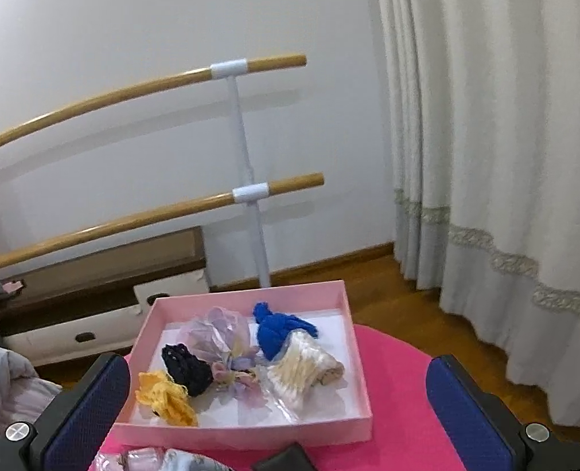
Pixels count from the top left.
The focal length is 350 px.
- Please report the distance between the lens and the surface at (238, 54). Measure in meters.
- 1.343 meters
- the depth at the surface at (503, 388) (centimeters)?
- 104.0 centimeters
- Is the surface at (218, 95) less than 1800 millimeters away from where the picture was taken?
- yes
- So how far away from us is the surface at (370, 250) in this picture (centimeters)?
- 192.0 centimeters
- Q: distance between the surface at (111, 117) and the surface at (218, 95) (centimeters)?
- 46.9 centimeters
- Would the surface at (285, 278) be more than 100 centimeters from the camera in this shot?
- yes
